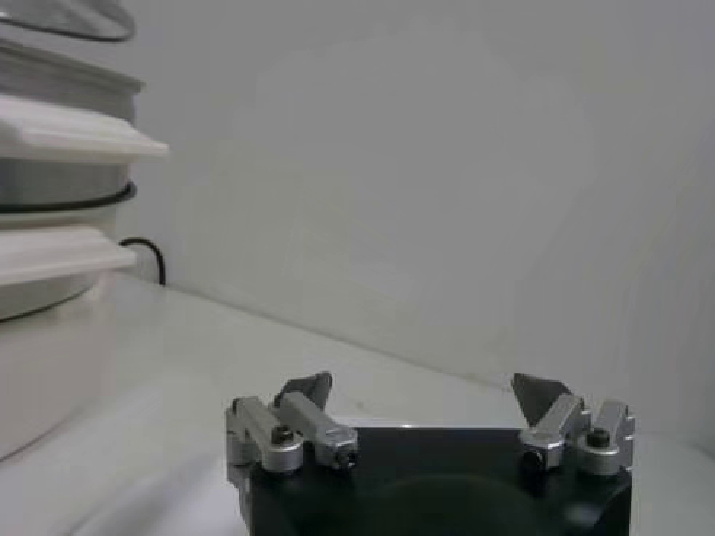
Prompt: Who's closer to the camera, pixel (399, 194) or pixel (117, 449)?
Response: pixel (117, 449)

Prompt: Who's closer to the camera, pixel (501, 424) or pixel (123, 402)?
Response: pixel (123, 402)

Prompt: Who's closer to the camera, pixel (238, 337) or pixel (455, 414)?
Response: pixel (455, 414)

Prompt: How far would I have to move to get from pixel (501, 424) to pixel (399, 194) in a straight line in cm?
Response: 25.0 cm

